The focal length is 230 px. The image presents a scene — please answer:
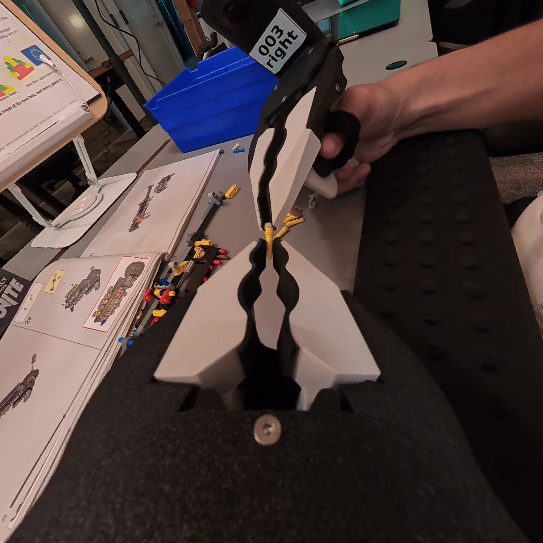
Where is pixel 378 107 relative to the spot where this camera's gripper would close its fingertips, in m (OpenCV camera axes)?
(0.090, -0.123, 0.038)

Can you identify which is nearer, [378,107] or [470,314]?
[470,314]

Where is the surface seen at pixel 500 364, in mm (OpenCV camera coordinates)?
(119, 48, 119)

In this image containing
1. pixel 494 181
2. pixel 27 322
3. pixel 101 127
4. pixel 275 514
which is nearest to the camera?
pixel 275 514

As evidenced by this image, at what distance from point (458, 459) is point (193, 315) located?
8.1 centimetres

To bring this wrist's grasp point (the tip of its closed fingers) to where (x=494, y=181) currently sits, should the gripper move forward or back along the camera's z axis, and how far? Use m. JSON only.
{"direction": "forward", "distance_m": 0.032}

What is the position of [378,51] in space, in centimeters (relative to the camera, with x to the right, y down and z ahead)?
(22.9, -46.9, 48.6)

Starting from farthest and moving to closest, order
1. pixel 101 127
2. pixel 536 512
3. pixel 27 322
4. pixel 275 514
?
pixel 101 127, pixel 27 322, pixel 536 512, pixel 275 514

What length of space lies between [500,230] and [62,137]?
587 mm

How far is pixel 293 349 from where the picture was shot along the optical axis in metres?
0.07

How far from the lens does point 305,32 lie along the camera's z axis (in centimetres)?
17.8

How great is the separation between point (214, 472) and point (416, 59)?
0.61 m

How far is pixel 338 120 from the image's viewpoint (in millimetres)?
159

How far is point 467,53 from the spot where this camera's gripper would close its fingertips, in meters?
0.24

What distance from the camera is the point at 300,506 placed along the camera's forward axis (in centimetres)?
4.0

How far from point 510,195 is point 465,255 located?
1.23m

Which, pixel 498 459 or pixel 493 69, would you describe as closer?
pixel 498 459

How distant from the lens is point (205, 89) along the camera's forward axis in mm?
386

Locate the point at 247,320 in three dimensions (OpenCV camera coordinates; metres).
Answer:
(-0.009, 0.018, 0.082)

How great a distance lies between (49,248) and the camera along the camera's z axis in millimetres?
440

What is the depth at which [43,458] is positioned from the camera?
7.50 inches

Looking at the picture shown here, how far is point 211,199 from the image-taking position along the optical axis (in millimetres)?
322

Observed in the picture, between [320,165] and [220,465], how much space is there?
0.573 ft

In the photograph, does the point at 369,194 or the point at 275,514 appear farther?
the point at 369,194

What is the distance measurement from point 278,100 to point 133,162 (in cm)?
55.2

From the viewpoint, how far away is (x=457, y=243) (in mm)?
164

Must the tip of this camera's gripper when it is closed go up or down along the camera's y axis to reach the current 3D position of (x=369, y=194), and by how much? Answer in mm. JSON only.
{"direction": "up", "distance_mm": 60}
